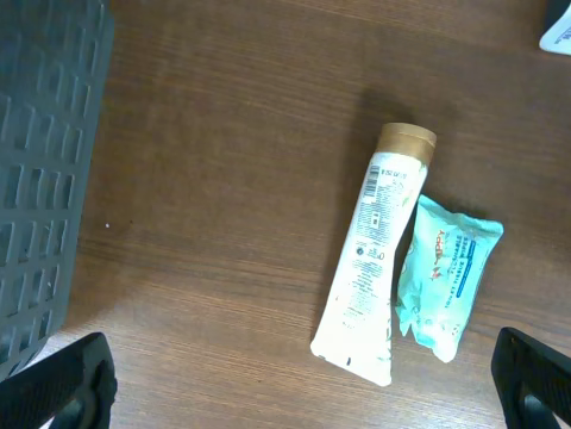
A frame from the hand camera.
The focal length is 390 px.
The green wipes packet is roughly 6.3 centimetres across.
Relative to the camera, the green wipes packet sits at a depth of 32.0 centimetres.
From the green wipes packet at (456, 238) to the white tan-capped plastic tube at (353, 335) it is 11.7 centimetres.
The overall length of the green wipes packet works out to 11.6 centimetres.
